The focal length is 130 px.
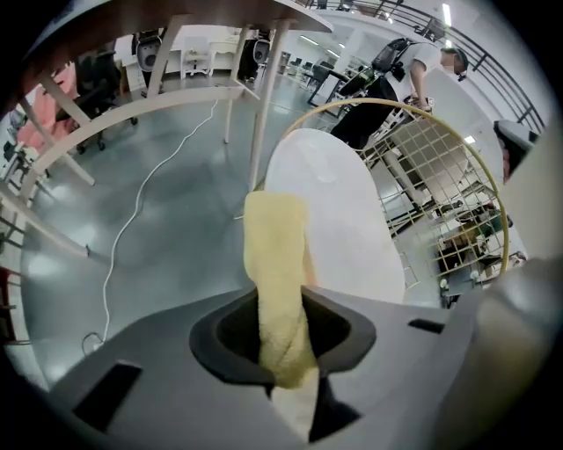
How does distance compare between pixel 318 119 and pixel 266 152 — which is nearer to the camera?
pixel 266 152

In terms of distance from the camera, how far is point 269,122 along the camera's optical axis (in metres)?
1.216

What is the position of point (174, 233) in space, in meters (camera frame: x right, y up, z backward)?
(-0.475, -0.055, -0.502)

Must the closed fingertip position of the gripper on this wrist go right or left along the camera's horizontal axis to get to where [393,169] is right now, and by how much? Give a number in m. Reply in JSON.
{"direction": "right", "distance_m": 0.683}

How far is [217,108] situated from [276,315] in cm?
170.9

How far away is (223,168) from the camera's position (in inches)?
28.99

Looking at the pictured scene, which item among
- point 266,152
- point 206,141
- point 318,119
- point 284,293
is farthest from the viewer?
point 318,119

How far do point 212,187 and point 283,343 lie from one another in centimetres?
74.5

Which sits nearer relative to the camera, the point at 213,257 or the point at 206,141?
the point at 213,257

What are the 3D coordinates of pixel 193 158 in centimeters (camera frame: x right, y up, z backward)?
(-54.0, 39.4, -69.8)

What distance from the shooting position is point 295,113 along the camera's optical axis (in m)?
1.556

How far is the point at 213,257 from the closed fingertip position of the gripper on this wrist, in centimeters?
51.9

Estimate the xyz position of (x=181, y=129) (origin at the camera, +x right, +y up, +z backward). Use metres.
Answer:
(-0.779, 0.727, -0.774)

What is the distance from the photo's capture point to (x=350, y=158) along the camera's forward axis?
0.283 metres

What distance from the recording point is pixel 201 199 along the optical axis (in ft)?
2.012

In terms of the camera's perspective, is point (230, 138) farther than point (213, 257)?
Yes

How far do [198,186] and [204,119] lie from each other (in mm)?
815

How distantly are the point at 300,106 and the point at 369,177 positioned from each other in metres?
2.351

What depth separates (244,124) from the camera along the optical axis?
3.365 ft

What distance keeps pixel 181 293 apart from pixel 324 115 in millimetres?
2934

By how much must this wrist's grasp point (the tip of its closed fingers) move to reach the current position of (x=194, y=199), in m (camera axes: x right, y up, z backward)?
(-0.440, 0.162, -0.489)

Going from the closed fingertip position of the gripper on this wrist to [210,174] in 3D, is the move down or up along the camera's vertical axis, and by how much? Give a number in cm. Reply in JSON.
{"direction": "up", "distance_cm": 32.5}

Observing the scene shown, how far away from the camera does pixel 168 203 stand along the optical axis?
542mm

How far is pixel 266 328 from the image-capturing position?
0.077m

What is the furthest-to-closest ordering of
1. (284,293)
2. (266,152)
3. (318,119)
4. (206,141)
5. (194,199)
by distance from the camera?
(318,119), (266,152), (206,141), (194,199), (284,293)

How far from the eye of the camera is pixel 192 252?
500 mm

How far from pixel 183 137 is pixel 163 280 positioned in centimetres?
95.1
